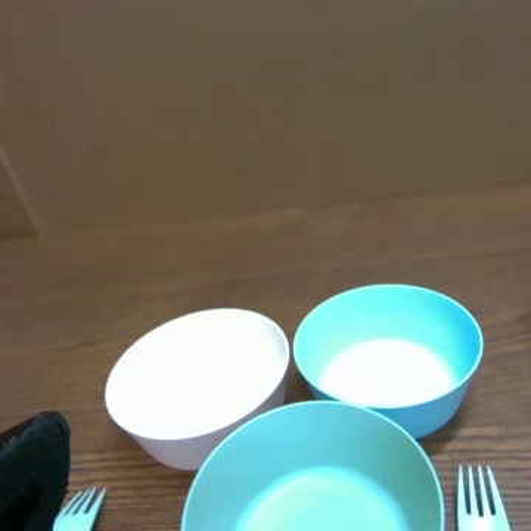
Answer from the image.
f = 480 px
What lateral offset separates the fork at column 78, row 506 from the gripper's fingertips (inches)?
Left 5.2 in.
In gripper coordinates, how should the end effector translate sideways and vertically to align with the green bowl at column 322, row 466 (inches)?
Right 0.3 in / down 6.0 in.
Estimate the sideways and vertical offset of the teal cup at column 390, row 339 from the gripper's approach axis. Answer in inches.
Right 2.5 in / down 5.6 in.
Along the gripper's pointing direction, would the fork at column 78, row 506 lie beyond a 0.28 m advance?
No.
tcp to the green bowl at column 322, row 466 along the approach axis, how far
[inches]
4.9 in.
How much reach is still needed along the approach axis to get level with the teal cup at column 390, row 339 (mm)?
238 mm.
